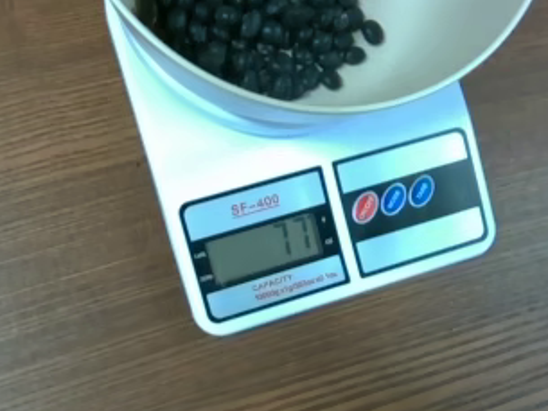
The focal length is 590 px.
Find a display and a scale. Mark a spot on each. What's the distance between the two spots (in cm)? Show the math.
Display: pixel (272, 244), depth ≈ 26.3 cm
Scale: pixel (313, 216), depth ≈ 26.6 cm
Difference across the image ≈ 2.3 cm
Depth difference = 26.6 - 26.3 = 0.3 cm
Straight-line distance = sqrt(difference across the image^2 + depth difference^2) = sqrt(2.3^2 + 0.3^2) = 2.3 cm
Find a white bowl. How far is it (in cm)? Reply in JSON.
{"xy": [451, 2], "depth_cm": 23.3}
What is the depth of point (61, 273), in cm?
27.0
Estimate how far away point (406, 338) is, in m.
0.29
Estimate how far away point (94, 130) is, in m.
0.28
